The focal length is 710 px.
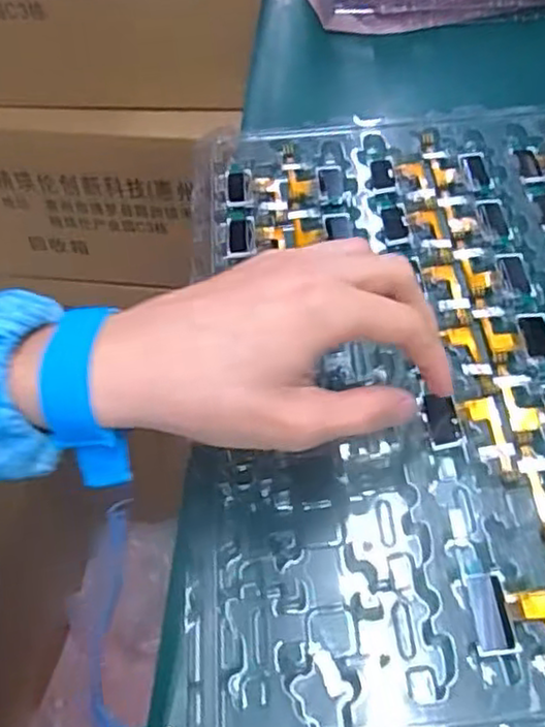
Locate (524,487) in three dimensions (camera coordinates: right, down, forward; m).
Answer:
(0.116, 0.056, 0.327)

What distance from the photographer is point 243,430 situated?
10.75 inches

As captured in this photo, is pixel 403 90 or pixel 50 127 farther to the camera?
pixel 50 127

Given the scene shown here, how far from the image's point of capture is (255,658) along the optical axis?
29.7 centimetres

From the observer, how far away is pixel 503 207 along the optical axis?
1.382ft

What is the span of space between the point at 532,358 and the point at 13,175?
27.66 inches

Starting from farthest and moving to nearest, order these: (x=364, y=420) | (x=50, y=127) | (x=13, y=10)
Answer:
(x=50, y=127) → (x=13, y=10) → (x=364, y=420)

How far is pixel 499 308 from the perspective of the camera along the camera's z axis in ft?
1.255

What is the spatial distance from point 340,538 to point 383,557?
0.020 metres

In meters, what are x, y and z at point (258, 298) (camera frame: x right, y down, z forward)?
(-0.005, -0.026, 0.277)

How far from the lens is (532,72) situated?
56.6 cm

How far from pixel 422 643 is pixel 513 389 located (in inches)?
5.16

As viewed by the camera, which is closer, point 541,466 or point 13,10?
point 541,466

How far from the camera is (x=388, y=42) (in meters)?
0.557

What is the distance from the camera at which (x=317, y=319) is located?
0.269m

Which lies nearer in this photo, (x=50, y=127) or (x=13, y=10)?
(x=13, y=10)

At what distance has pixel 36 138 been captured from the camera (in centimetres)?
80.5

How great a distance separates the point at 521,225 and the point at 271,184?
0.158 meters

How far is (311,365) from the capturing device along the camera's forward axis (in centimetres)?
27.7

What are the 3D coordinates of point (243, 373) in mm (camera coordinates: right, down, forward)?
(-11, 3, 264)

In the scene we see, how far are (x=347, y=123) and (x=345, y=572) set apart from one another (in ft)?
0.976

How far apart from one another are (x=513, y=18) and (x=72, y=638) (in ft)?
2.769

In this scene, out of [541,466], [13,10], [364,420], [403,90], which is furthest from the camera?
[13,10]
